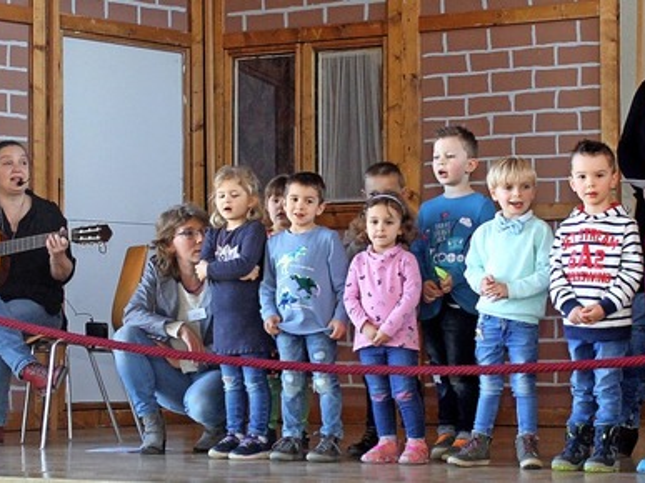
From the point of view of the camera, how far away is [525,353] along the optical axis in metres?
5.62

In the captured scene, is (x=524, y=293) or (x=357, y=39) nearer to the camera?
(x=524, y=293)

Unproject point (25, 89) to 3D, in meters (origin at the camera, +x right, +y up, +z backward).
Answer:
(-1.43, 0.74, -8.18)

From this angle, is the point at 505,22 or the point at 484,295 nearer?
the point at 484,295

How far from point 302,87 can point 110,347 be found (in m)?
2.99

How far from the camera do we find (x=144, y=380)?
21.8 ft

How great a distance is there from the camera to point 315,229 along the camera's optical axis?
6170mm

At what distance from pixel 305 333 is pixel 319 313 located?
0.29 feet

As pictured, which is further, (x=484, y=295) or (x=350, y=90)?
(x=350, y=90)

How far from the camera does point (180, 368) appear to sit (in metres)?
6.74

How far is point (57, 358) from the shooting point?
7.54m

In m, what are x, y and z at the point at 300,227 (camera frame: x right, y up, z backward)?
(-0.08, 0.05, -6.16)

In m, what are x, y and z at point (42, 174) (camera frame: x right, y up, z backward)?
(-1.35, 0.33, -8.18)

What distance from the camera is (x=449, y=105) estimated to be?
8263 mm

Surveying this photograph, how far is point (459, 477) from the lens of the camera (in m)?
5.22

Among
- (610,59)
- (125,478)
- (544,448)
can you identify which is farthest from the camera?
(610,59)

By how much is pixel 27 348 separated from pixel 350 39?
244 centimetres

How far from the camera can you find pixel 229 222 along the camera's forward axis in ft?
20.8

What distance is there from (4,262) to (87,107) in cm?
130

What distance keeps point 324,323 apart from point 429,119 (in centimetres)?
247

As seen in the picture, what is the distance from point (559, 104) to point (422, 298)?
228cm

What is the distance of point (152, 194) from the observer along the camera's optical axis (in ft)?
28.2

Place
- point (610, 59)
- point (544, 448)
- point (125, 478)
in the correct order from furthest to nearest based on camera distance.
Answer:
point (610, 59) → point (544, 448) → point (125, 478)
